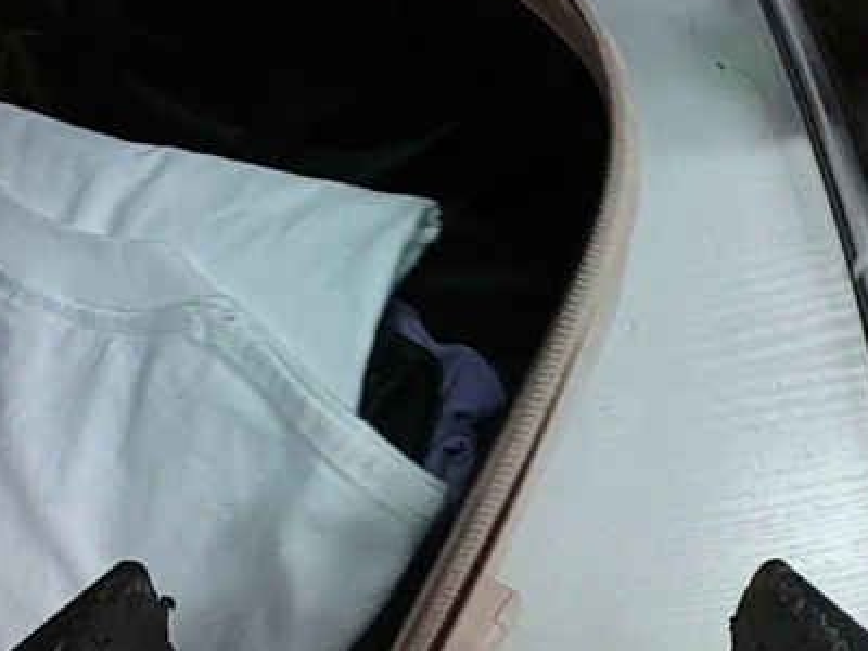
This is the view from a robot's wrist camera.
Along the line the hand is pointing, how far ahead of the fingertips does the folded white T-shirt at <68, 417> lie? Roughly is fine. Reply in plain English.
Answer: To be level with the folded white T-shirt at <68, 417>, the gripper must still advance 98 mm.
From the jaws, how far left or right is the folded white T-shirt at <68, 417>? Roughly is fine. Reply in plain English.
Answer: With respect to the gripper tips, the lateral displacement of the folded white T-shirt at <68, 417> is 120 mm to the left.
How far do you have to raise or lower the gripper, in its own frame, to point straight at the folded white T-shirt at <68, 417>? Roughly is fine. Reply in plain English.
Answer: In gripper coordinates, the vertical correction needed to align with the folded white T-shirt at <68, 417> is 52 mm down.
